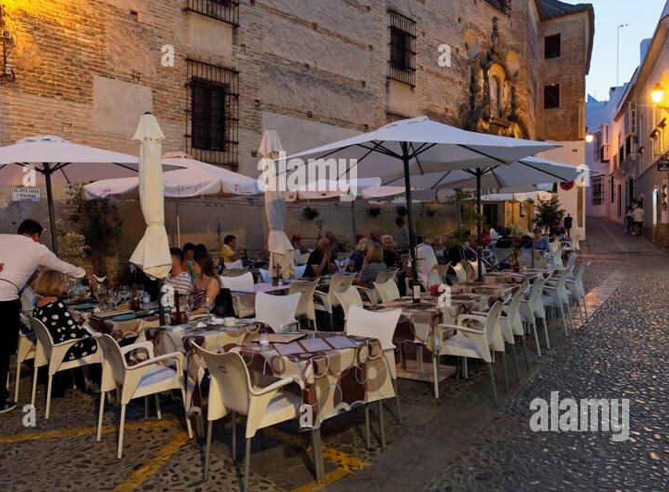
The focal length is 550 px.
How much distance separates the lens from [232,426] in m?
4.39

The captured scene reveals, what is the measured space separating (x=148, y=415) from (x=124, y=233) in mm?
6500

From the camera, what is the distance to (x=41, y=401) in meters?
5.24

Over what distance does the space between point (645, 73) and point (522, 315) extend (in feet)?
86.2

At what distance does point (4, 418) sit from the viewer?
475 cm

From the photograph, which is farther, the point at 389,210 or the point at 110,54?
the point at 389,210

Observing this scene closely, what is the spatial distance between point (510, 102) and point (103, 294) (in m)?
22.4

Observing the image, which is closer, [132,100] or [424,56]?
[132,100]

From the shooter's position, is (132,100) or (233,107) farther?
(233,107)

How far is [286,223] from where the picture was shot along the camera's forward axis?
15.2 m

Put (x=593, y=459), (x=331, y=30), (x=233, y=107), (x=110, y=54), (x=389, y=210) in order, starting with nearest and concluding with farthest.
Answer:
1. (x=593, y=459)
2. (x=110, y=54)
3. (x=233, y=107)
4. (x=331, y=30)
5. (x=389, y=210)

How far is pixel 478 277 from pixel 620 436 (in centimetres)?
393

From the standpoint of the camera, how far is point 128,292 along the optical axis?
6410 mm

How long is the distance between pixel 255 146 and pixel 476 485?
1070 centimetres

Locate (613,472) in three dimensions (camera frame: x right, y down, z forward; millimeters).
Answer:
(1786, 1448, 3739)

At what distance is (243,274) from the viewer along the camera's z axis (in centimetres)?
796

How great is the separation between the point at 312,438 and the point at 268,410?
1.68 feet

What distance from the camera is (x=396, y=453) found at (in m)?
4.01

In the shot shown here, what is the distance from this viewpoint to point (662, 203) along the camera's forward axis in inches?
911

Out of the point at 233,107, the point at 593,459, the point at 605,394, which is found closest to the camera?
the point at 593,459

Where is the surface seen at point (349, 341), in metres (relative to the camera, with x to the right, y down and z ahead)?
(0.10, 0.69, 4.10)

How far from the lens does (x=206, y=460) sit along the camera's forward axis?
372 cm

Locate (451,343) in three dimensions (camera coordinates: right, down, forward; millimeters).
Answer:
(1101, 919, 5373)
